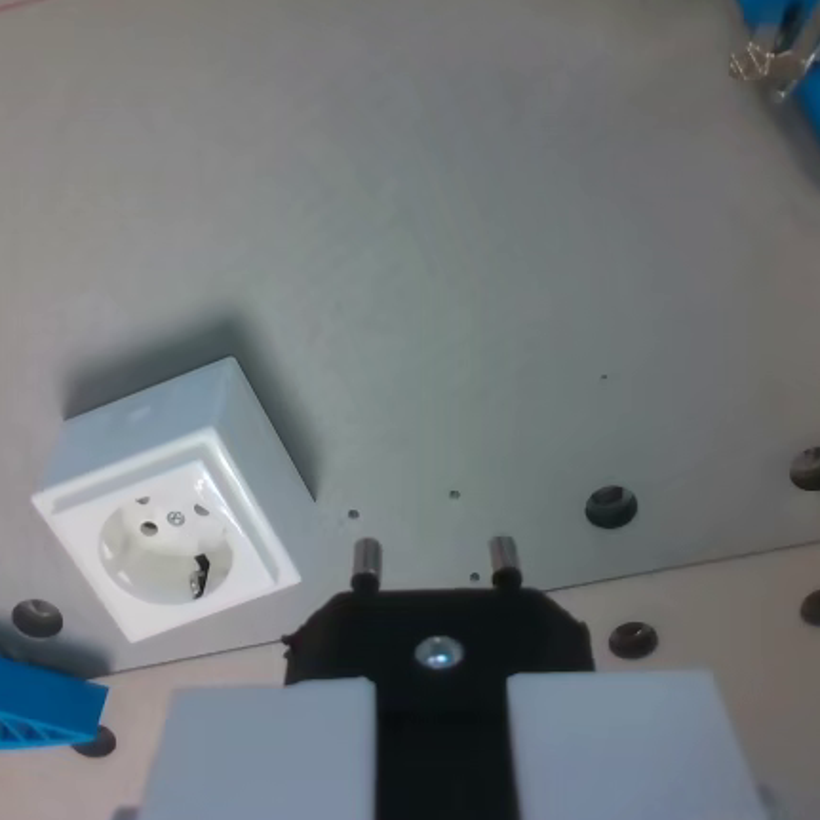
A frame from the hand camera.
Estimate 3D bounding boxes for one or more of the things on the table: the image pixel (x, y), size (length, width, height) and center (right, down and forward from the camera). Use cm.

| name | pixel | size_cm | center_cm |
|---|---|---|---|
| white power socket | [168, 499] | [6.2, 6.1, 5.1] | [-7.1, 2.5, 36.3] |

